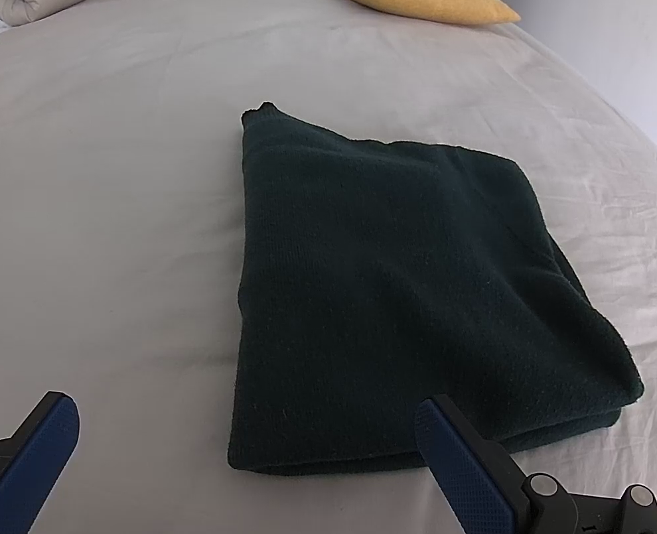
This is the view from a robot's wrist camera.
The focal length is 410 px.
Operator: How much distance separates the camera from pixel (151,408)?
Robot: 21.3 centimetres
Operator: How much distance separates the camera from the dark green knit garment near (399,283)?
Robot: 27.4 centimetres
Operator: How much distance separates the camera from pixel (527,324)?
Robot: 27.0 centimetres
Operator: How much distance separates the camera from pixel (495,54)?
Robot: 75.7 centimetres
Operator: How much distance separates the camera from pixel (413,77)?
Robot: 58.8 centimetres
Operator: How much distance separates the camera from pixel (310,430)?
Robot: 19.8 centimetres
